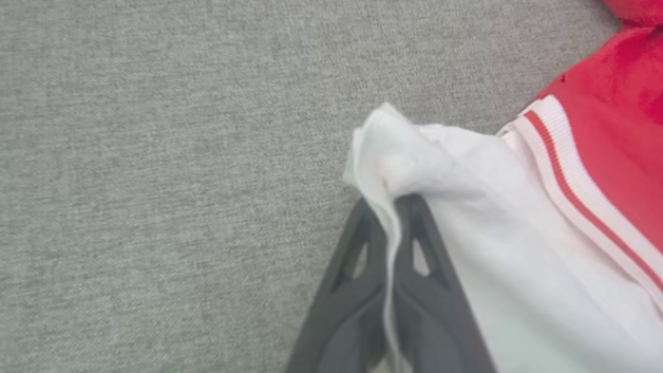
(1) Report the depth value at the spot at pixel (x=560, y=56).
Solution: approx. 0.188 meters
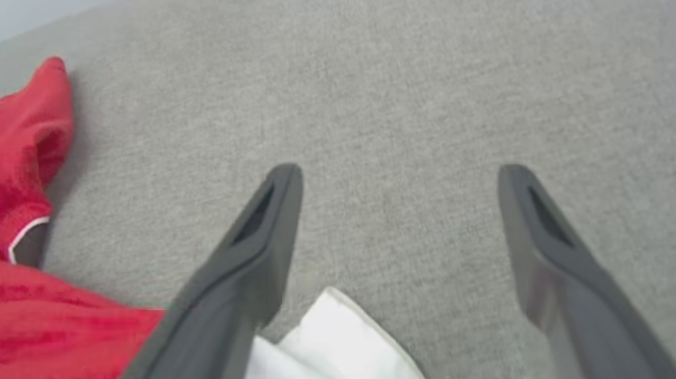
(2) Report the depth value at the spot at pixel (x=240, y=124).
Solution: approx. 0.256 meters
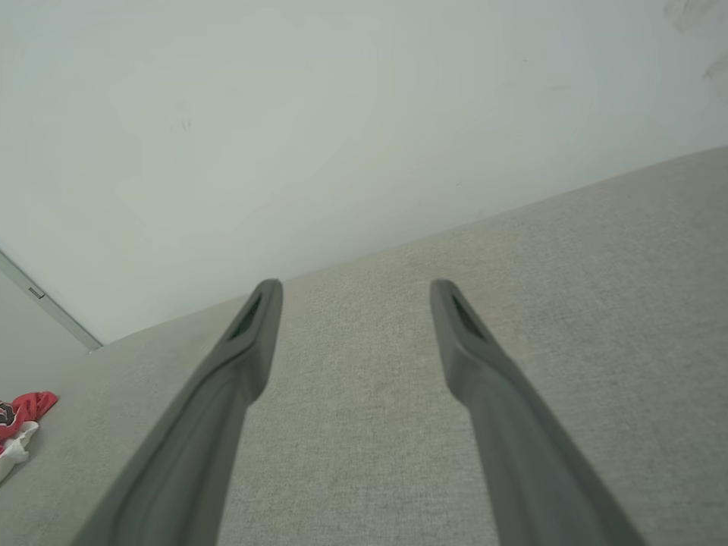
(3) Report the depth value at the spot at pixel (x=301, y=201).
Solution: approx. 0.669 meters
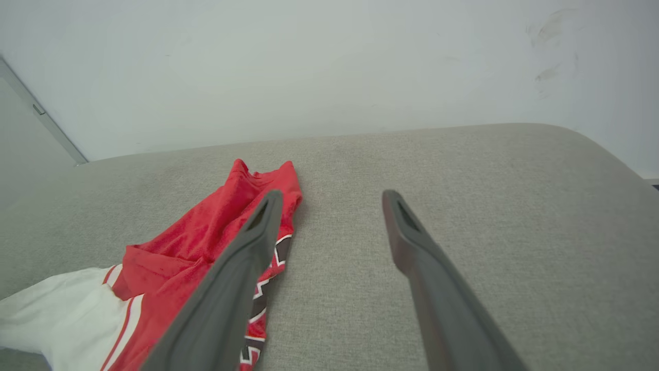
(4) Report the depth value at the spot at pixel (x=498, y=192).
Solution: approx. 0.289 meters
